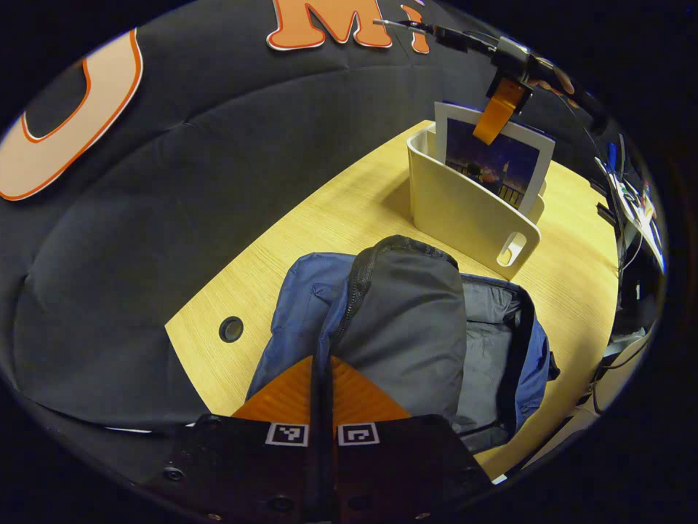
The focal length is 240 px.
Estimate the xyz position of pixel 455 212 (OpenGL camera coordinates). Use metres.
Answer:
(0.165, 0.085, -0.322)

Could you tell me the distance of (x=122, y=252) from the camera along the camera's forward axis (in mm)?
225

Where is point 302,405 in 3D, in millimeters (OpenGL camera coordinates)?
(-18, -72, -83)

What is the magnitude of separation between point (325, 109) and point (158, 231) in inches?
15.46

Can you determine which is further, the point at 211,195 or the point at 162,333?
the point at 162,333

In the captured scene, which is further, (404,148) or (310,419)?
(404,148)

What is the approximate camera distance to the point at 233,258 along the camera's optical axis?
45.0cm

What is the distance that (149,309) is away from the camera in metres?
0.33

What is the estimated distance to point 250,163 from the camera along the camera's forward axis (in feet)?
1.08

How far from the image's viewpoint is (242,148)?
0.30m

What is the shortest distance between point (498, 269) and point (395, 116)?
540 mm

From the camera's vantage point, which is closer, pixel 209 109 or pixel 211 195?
pixel 209 109

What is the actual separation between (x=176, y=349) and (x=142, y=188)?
380 mm

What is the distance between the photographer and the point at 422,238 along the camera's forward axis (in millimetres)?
426

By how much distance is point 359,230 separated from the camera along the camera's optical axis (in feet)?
1.50

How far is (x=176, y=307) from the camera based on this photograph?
390 mm

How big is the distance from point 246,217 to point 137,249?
0.22 meters

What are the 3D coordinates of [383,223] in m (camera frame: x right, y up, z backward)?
(0.071, 0.088, -0.460)

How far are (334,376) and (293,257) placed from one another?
35.3cm

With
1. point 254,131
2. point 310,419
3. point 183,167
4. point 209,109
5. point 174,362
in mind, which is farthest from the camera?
point 174,362

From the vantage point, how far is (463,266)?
381 millimetres

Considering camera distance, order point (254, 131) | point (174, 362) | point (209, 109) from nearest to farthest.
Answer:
point (209, 109) → point (254, 131) → point (174, 362)

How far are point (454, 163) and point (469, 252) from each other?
176mm
